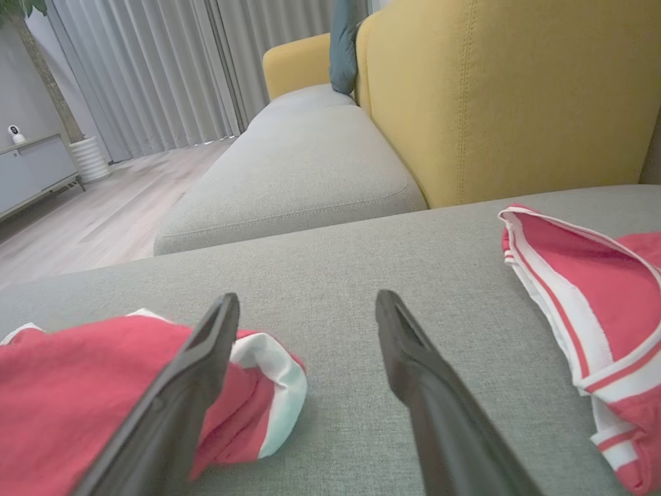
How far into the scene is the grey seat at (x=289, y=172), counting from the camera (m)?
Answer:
0.754 metres
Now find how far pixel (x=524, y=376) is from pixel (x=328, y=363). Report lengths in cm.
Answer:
12.7 centimetres
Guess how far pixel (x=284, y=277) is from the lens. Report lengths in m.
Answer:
0.354 metres
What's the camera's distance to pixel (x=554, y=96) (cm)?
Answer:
49.9 centimetres
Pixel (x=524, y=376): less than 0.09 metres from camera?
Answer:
no
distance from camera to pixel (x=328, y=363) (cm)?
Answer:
24.5 centimetres
